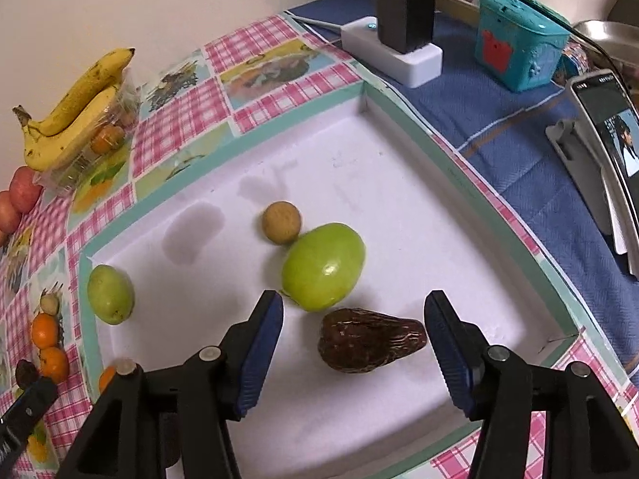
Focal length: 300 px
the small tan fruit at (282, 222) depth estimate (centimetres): 17.6
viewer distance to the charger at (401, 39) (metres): 0.230
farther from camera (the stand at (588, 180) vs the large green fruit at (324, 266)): stand
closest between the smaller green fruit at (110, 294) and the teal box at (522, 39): smaller green fruit
